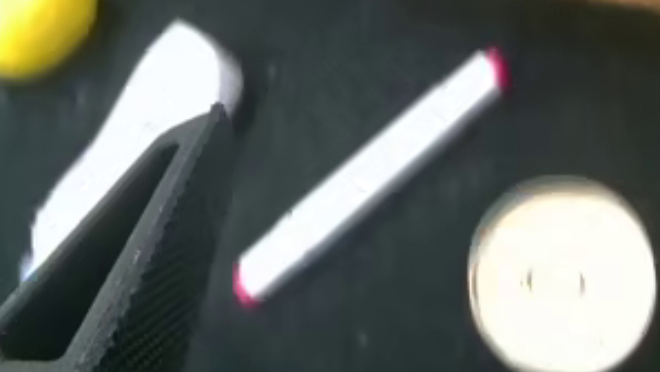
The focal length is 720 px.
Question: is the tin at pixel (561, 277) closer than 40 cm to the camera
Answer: Yes.

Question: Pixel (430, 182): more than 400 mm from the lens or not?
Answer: No.

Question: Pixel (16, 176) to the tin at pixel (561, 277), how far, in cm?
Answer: 30.9

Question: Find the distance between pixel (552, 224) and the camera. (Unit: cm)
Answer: 25.5

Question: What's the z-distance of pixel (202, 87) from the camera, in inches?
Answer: 14.0

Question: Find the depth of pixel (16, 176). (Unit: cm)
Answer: 42.4

